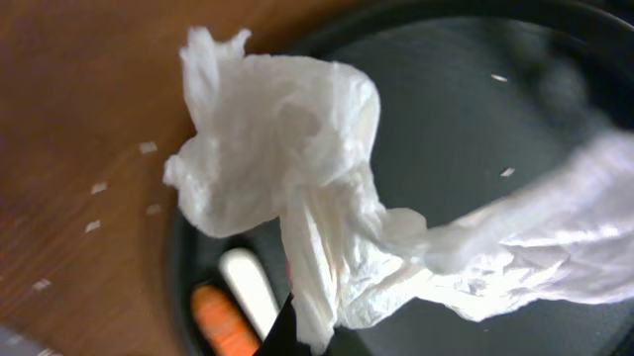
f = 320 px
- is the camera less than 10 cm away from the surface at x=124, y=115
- nope
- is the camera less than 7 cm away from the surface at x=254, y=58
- nope
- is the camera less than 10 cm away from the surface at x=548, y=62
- nope
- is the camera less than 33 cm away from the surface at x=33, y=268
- yep
